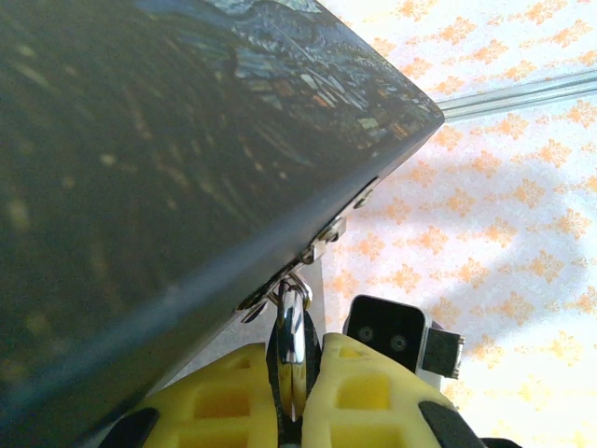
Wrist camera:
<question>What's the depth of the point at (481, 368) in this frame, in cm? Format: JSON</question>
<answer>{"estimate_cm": 65.3}</answer>
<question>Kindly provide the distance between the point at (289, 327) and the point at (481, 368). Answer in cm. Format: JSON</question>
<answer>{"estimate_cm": 70.9}</answer>
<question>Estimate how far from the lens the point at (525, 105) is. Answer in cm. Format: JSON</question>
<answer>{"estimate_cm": 73.1}</answer>
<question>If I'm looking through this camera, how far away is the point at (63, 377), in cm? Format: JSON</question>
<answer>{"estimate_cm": 3.8}</answer>
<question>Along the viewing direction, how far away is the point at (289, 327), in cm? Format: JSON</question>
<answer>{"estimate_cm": 7.5}</answer>
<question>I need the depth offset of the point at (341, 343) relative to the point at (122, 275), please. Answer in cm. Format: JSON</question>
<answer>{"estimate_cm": 4.1}</answer>
